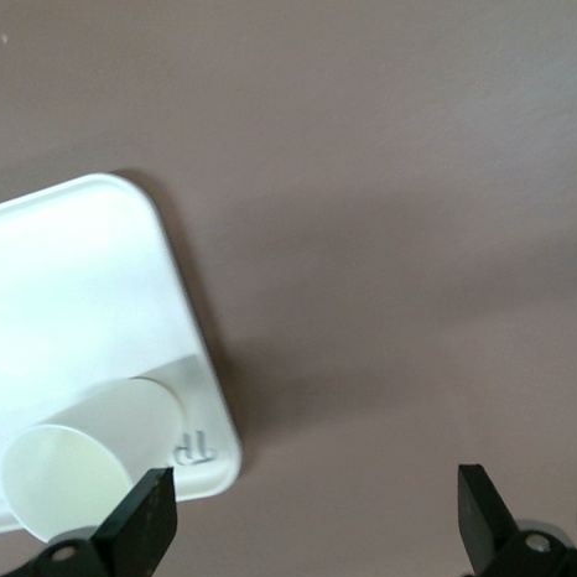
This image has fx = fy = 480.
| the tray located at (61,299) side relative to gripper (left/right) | Left |
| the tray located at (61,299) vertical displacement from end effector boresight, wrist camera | Up 1.7 inches |
